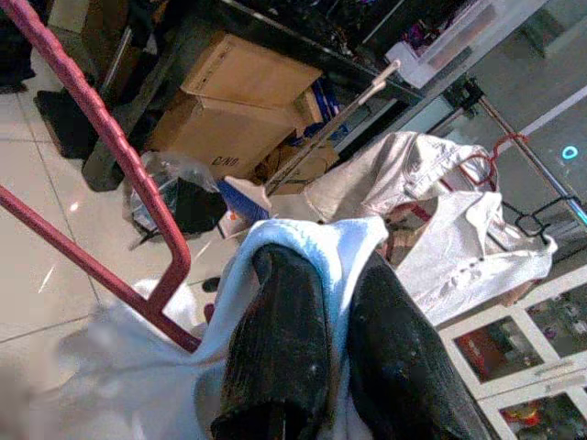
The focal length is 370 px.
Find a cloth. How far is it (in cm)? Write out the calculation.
Location: (396, 171)
Opposite edges: (310, 204), (465, 144)
Span in pixels = √((465 − 310)² + (204 − 144)²) = 166 px
Actual span ≈ 37.7 cm
Depth = focal length × actual span / span in pixels = 370 × 37.7 / 166 = 84.0 cm
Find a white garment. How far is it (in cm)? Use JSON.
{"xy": [449, 272], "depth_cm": 81.0}
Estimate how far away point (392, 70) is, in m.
1.08
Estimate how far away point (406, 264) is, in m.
0.80
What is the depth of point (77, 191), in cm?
103.2
